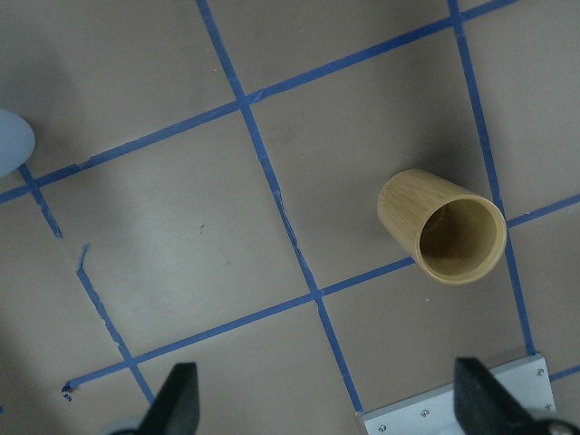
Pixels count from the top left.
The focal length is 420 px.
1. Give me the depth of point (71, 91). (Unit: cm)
43.0 cm
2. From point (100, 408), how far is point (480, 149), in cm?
56.8 cm
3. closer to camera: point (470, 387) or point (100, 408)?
point (470, 387)
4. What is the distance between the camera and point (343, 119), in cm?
45.7 cm
